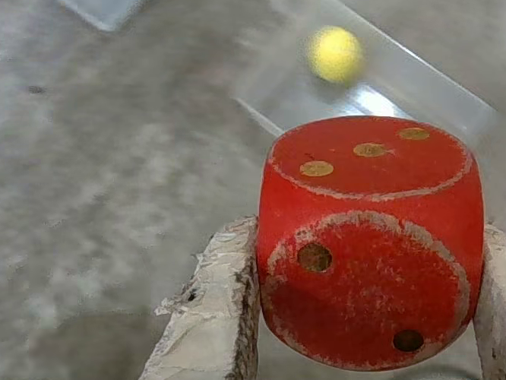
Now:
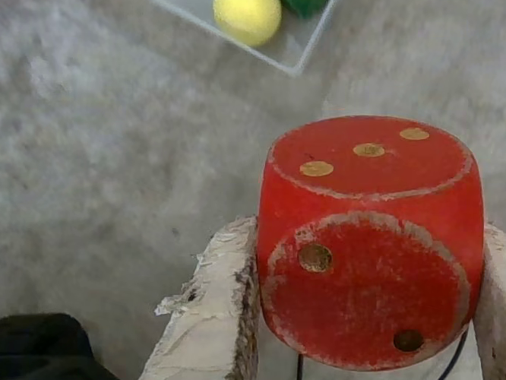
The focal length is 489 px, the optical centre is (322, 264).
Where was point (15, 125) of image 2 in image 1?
[159, 218]
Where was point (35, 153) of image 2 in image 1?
[167, 244]
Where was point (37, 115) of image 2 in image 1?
[179, 214]
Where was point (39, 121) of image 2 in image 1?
[179, 220]
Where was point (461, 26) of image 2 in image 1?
out of view
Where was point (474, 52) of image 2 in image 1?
out of view
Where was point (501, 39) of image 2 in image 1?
out of view
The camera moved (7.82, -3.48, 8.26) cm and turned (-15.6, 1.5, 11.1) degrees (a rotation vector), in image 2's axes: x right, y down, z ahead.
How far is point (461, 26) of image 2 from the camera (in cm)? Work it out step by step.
Match in image 1: out of view, so can't triangulate
Depth ≈ 50.2 cm
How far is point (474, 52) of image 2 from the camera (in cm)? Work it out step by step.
Match in image 1: out of view, so can't triangulate
Depth ≈ 50.5 cm
